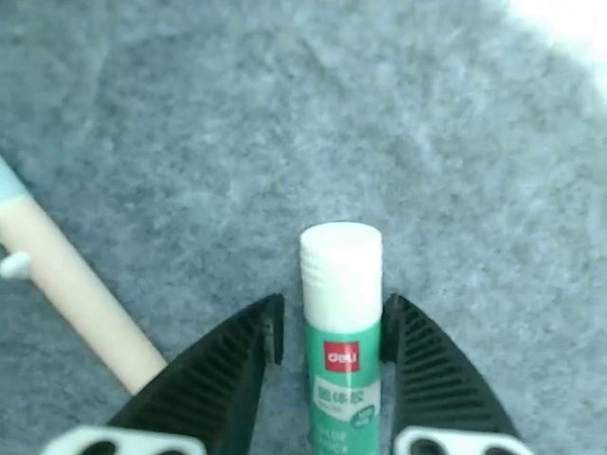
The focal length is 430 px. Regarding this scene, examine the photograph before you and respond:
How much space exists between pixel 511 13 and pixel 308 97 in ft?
0.162

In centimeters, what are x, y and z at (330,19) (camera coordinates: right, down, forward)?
(0.3, -4.8, 9.9)

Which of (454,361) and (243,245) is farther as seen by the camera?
(243,245)

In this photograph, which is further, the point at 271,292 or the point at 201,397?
the point at 271,292

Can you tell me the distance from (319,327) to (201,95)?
0.225ft

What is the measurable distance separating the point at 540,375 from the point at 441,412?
6.9cm

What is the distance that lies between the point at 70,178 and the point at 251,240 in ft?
0.170

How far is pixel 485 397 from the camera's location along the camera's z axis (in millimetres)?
87

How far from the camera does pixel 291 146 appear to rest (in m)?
0.112

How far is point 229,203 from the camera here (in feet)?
0.389

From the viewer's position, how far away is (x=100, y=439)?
0.231 feet

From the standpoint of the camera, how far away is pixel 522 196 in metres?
0.114

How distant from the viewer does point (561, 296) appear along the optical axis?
0.124 metres

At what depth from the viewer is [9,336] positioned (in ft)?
0.432

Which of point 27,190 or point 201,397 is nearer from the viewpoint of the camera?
point 201,397

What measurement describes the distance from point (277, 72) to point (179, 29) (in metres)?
0.025

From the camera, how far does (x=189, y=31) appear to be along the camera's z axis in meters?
0.103

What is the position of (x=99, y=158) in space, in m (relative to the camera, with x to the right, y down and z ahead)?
(-0.058, -0.018, 0.115)

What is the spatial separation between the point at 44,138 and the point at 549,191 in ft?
0.439

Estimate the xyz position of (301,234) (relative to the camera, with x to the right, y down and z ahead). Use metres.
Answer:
(-0.004, 0.002, 0.121)

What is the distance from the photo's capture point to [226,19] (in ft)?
0.332
